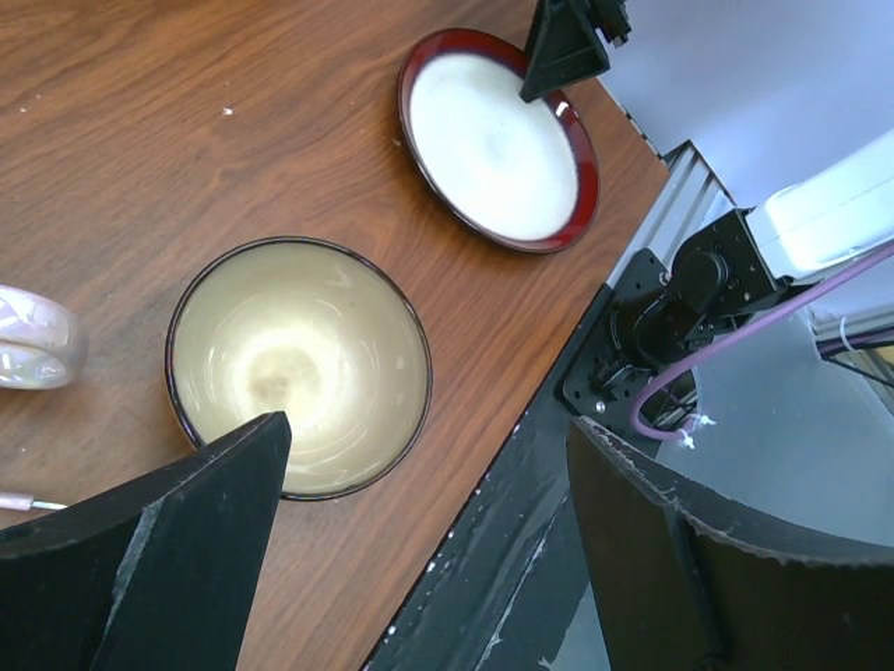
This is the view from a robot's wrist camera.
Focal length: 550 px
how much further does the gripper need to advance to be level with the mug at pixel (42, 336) 4.4 centimeters.
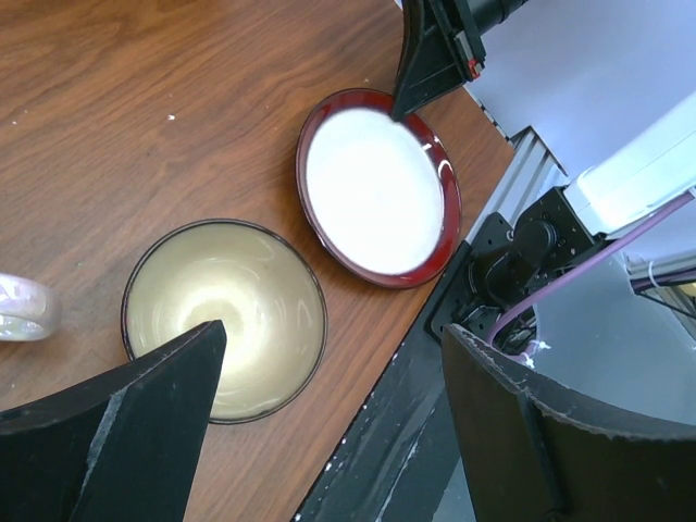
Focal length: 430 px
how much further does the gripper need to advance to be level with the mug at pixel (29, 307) 3.3 centimeters.
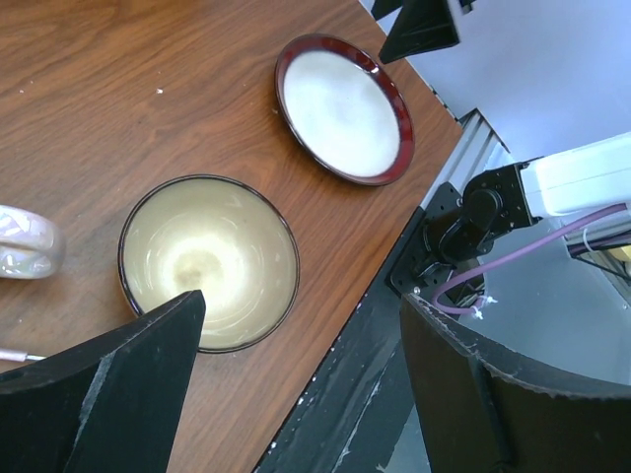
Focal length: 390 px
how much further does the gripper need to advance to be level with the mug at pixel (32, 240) 4.8 centimeters.
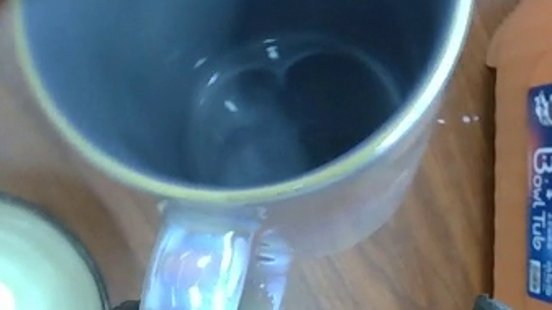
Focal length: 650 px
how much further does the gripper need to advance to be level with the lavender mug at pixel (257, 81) 9.8 centimeters.
